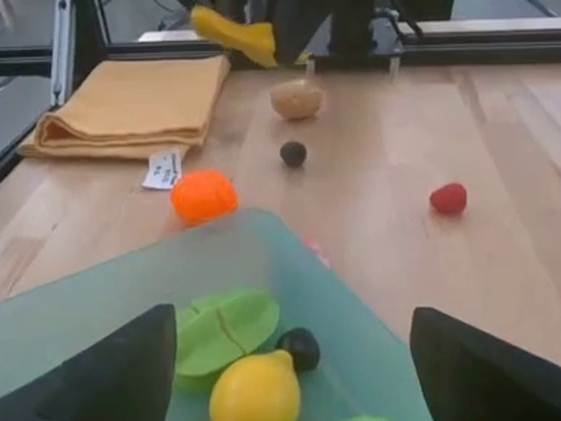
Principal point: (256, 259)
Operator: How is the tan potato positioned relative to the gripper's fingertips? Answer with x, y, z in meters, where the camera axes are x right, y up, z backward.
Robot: (0.033, 0.184, -0.386)
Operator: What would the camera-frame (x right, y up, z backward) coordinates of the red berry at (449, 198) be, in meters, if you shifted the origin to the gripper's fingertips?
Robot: (0.141, 0.061, -0.257)
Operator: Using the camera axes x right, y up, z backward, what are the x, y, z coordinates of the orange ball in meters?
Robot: (-0.038, 0.041, -0.364)
